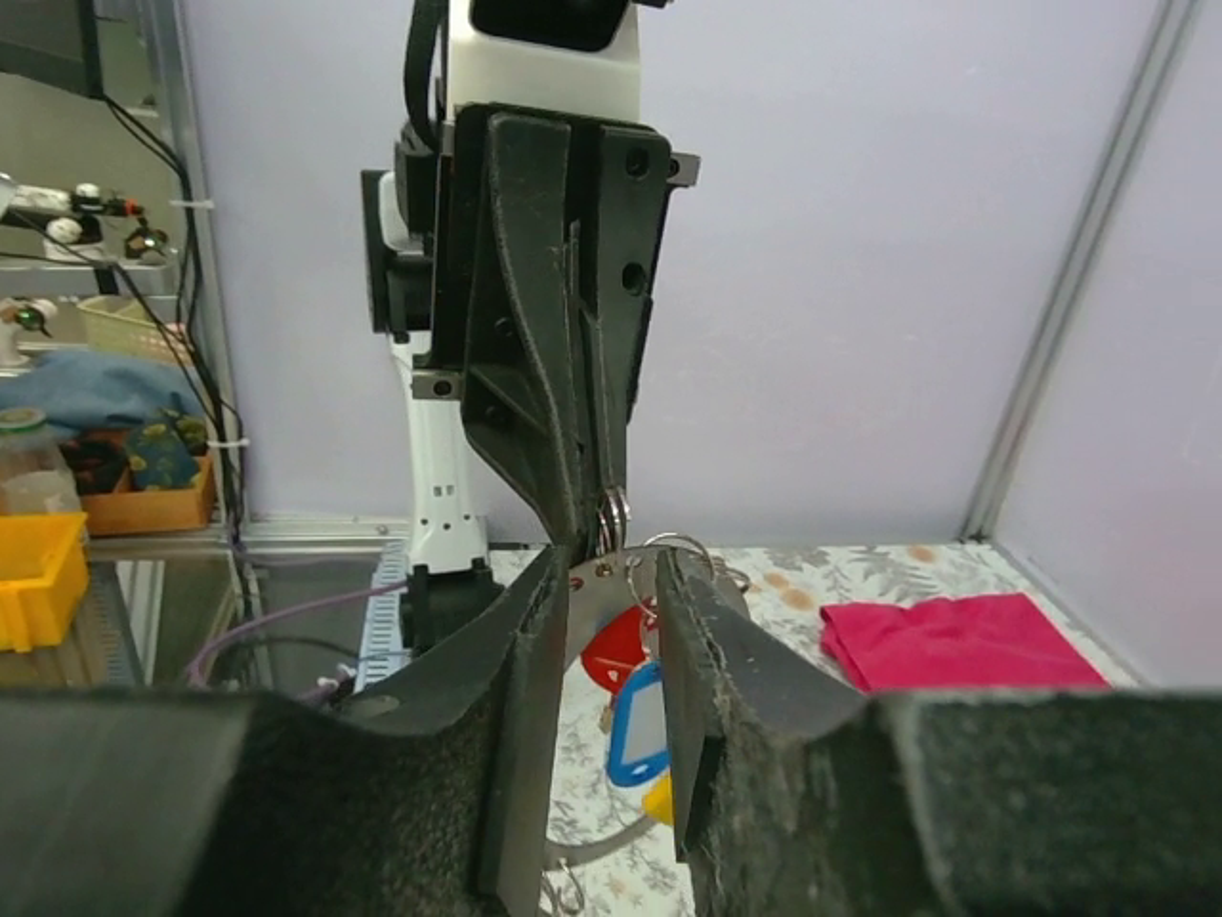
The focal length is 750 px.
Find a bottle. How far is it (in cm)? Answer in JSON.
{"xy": [35, 476], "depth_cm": 73.7}
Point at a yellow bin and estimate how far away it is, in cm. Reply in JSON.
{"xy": [44, 574], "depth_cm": 66.2}
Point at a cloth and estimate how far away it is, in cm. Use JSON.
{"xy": [986, 640], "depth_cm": 81.0}
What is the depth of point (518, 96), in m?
0.213
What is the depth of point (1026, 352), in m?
1.002
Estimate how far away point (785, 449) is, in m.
1.003
